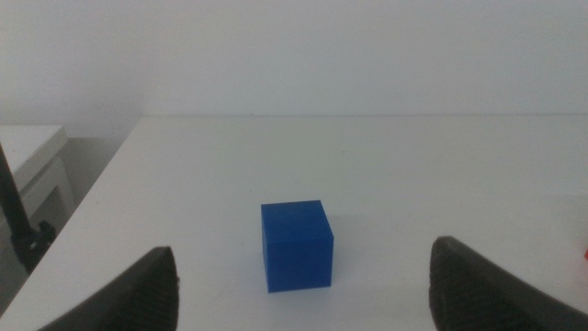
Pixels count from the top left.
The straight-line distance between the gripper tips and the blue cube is 19.4 cm.
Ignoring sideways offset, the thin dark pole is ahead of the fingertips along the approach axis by 27.3 cm.
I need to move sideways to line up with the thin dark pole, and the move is 27.6 cm left.
